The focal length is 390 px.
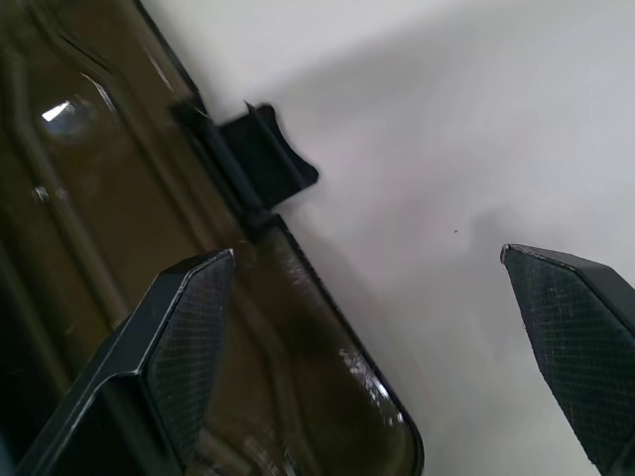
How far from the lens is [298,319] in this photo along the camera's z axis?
0.378ft

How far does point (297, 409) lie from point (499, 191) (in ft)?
0.305

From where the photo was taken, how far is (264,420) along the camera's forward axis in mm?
107

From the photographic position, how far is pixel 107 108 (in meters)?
0.130

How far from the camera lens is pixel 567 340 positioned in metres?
0.075

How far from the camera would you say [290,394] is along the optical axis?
10.9 cm

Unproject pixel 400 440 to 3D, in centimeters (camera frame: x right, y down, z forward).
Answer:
(2.4, 5.5, 10.4)

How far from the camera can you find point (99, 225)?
0.401ft

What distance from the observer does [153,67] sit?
5.25 inches

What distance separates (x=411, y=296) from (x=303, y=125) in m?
0.066

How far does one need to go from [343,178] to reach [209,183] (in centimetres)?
4.3

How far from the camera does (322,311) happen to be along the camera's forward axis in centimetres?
11.6

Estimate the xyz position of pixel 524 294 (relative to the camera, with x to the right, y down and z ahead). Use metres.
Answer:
(0.050, 0.013, 0.092)

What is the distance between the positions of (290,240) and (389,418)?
0.191ft

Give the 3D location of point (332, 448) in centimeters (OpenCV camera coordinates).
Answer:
(0.5, 5.7, 10.4)

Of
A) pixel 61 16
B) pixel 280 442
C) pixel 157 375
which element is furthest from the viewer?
pixel 61 16

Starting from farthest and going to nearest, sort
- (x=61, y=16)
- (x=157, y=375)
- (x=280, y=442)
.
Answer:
(x=61, y=16) > (x=280, y=442) > (x=157, y=375)

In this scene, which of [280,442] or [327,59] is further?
[327,59]

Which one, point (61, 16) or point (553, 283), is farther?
point (61, 16)

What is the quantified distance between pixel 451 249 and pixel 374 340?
0.125 feet

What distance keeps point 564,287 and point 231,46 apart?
0.421 feet

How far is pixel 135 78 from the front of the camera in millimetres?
132

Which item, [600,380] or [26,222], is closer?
[600,380]
